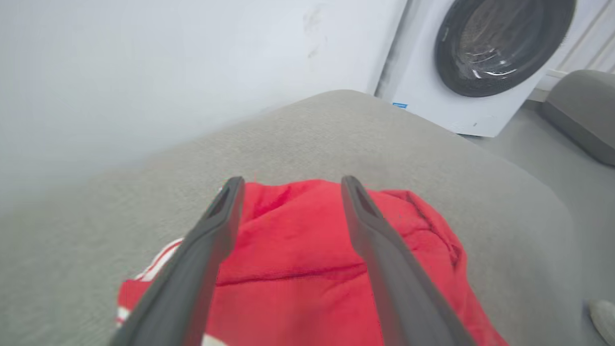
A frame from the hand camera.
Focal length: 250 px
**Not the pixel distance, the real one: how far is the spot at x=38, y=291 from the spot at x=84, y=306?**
4.9 cm

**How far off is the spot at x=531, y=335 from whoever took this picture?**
22.6 cm

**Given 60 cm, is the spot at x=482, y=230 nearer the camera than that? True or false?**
true

